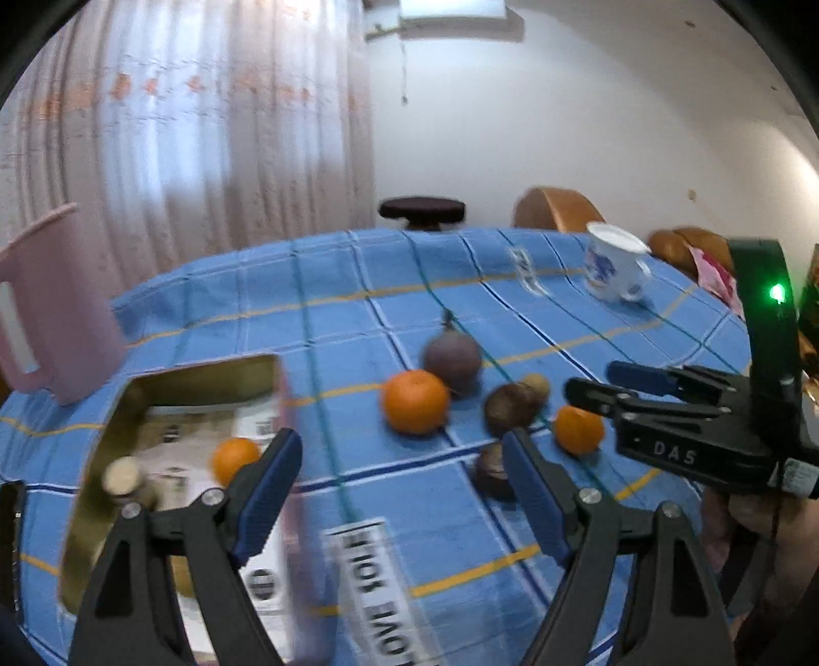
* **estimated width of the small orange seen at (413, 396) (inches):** 2
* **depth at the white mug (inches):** 14
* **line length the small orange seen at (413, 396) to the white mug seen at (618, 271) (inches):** 14
